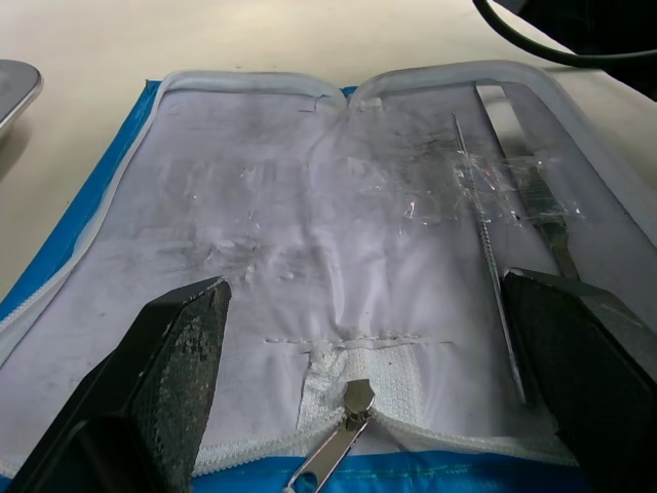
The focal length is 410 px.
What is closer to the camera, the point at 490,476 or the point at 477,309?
the point at 490,476

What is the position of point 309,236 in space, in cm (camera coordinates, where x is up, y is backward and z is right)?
(0.3, -12.0, -0.6)

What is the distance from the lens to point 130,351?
0.064 m

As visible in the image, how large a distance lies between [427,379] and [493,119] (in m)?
0.110

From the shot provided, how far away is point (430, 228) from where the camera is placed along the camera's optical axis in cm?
11.8

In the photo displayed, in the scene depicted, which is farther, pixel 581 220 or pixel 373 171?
pixel 373 171

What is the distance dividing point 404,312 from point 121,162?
0.124 m

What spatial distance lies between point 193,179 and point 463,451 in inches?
4.72

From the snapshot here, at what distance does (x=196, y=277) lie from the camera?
0.372ft

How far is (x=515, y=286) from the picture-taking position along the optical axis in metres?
0.092

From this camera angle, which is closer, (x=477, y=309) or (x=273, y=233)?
(x=477, y=309)

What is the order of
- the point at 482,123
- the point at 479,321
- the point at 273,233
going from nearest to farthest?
the point at 479,321
the point at 273,233
the point at 482,123

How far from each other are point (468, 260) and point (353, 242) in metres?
0.032

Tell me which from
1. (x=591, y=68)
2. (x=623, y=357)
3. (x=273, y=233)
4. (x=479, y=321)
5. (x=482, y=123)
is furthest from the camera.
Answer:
(x=591, y=68)

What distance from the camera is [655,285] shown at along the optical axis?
3.82 inches

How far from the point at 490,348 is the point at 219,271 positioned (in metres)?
0.074

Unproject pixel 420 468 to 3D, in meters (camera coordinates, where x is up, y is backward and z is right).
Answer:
(-0.042, -0.076, 0.017)

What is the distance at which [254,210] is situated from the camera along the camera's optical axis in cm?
13.1

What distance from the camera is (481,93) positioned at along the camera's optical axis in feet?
0.552

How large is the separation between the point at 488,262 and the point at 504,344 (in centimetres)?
2.4

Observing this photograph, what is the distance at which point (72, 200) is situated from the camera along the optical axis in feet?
0.458

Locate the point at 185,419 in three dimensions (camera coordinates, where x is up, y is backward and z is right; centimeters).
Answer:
(-3.1, -7.1, -2.6)

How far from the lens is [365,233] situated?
4.68 inches
